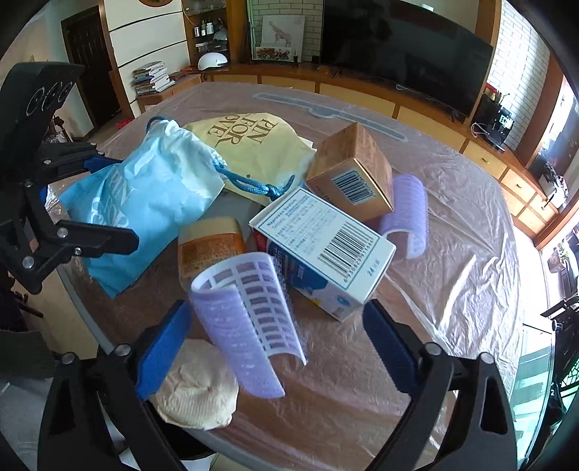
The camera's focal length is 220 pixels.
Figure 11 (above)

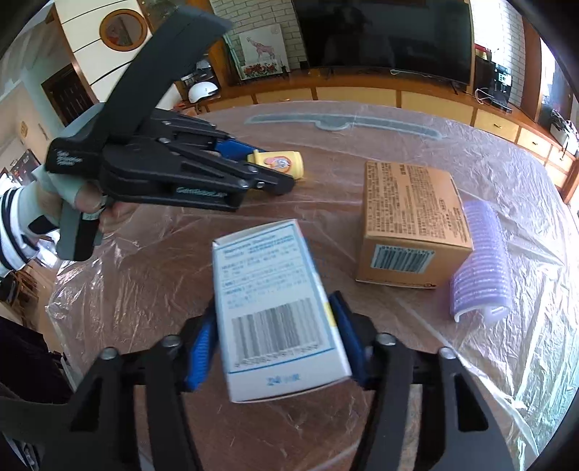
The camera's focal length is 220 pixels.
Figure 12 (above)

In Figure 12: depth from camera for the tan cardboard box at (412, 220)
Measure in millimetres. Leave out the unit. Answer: 90
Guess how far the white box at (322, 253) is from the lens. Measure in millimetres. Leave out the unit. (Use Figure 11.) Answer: 128
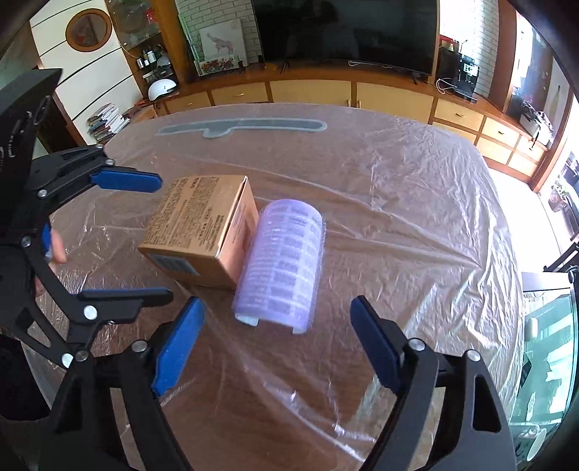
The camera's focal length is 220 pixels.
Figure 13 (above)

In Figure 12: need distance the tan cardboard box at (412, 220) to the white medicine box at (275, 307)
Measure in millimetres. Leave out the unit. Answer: 73
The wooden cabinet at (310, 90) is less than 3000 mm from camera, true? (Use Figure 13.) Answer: yes
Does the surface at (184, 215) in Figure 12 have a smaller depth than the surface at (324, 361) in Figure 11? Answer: no
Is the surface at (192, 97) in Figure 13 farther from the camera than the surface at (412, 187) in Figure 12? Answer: yes
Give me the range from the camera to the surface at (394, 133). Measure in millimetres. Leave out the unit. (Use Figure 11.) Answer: 291
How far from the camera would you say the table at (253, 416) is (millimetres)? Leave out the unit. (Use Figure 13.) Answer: 98
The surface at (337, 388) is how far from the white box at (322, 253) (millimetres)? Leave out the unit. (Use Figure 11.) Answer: 93
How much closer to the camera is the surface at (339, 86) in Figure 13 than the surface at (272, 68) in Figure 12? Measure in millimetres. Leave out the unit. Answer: 220
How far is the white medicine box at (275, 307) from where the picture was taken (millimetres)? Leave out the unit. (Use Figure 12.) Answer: 86
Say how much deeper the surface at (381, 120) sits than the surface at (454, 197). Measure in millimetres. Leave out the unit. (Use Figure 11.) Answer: 88
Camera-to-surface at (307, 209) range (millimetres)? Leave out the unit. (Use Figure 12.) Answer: 171
